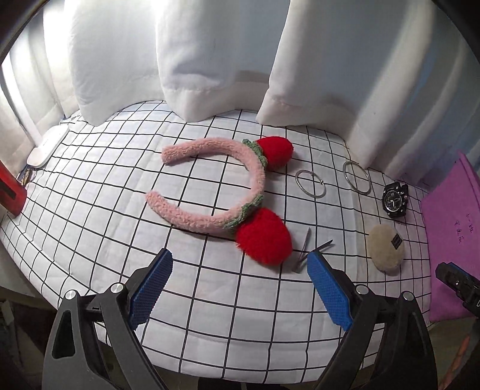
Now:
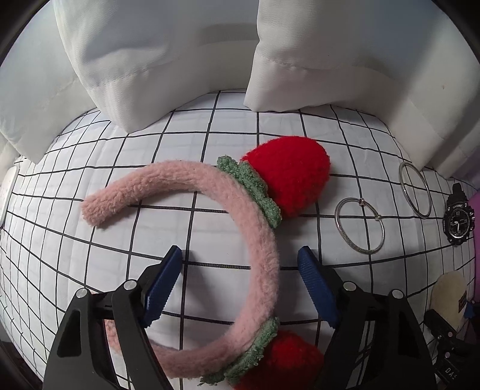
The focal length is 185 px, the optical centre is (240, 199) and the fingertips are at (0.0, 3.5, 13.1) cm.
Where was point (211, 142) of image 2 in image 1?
[236, 136]
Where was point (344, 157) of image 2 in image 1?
[306, 152]
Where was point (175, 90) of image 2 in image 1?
[219, 104]
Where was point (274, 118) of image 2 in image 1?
[270, 129]
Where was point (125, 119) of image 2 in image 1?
[188, 114]
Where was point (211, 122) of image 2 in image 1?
[236, 126]
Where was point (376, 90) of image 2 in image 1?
[337, 118]
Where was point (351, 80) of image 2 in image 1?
[319, 111]
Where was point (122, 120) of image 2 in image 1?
[185, 114]
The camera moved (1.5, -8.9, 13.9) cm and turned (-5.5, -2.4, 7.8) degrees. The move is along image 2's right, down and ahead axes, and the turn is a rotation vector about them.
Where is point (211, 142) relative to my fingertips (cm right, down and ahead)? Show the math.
Match in image 1: (236, 136)
Lens distortion: too large to triangulate
Depth by eye ≈ 16.2 cm
Right of the camera ≈ -2.7 cm
Down from the camera ≈ -5.3 cm
Offset = (right, down, depth) − fingertips = (-2.7, -5.3, 16.2) − (0.0, 3.5, 13.1) = (-2.7, -8.8, 3.1) cm
Would the fingertips close on that exact spot? no
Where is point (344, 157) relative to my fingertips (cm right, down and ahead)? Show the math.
Match in image 1: (306, 152)
Lens distortion: too large to triangulate
Depth by eye ≈ 15.7 cm
Right of the camera ≈ 10.2 cm
Down from the camera ≈ -4.2 cm
Offset = (right, down, depth) − fingertips = (10.2, -4.2, 15.7) − (0.0, 3.5, 13.1) = (10.2, -7.7, 2.6) cm
Would the fingertips close on that exact spot? no
